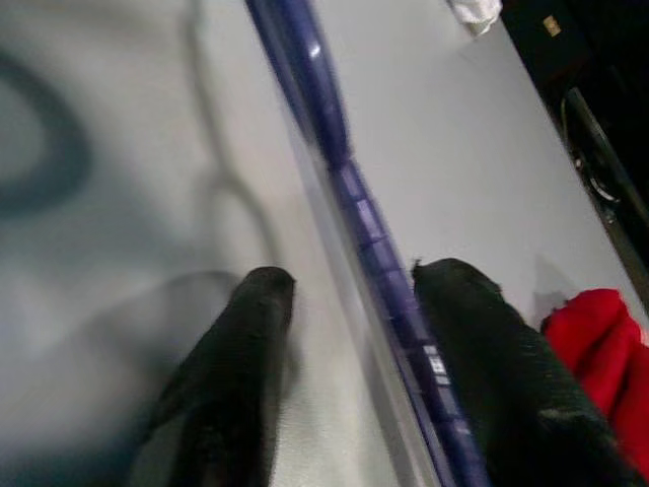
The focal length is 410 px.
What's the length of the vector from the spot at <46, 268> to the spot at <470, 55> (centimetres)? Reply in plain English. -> Straight-line distance, the spot at <46, 268> to the spot at <470, 55>: 42.8 cm.
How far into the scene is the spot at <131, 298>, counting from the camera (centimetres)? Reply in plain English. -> Along the camera's viewing axis, the spot at <131, 298> is 8.9 cm out.
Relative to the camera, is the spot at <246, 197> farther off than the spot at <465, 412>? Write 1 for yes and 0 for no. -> 1
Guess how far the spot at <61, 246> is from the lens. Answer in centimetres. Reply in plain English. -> The estimated depth of the spot at <61, 246> from the camera is 8.4 cm.
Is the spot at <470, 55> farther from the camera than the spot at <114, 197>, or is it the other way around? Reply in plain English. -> Between the spot at <470, 55> and the spot at <114, 197>, the more distant from the lens is the spot at <470, 55>.
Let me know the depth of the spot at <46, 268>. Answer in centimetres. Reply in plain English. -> The spot at <46, 268> is at a depth of 8.0 cm.
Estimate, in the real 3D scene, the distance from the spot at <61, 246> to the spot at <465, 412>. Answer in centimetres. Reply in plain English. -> A straight line from the spot at <61, 246> to the spot at <465, 412> would be 8.5 cm long.
